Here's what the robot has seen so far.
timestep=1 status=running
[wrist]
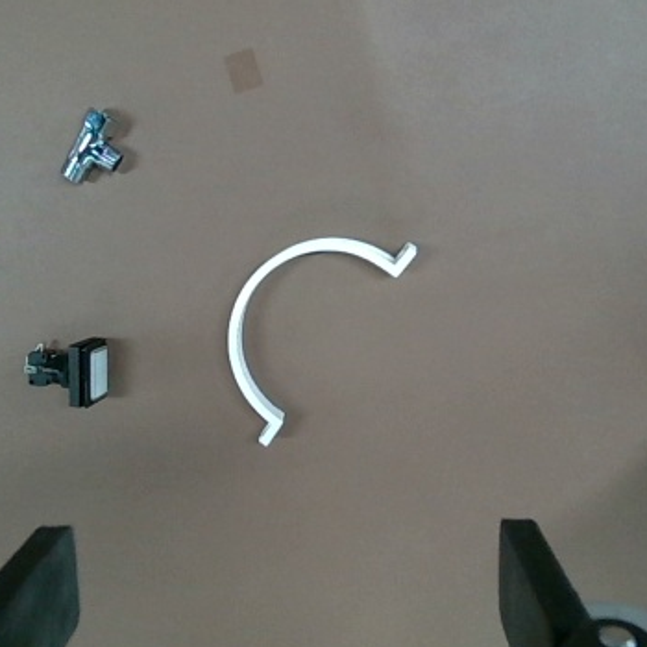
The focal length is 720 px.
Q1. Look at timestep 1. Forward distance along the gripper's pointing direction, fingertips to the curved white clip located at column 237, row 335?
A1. Around 0.403 metres.

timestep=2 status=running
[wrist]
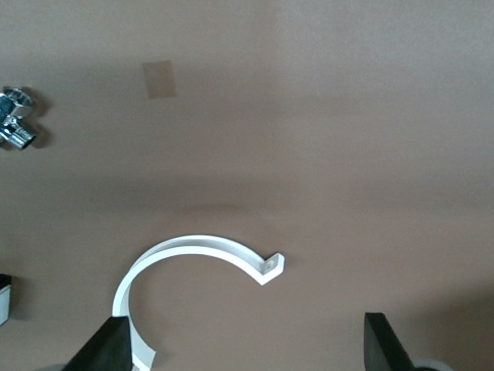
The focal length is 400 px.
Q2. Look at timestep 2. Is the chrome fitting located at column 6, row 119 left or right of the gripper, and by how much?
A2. Left 0.207 metres.

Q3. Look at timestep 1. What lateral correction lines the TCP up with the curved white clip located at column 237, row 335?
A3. Left 0.069 metres.

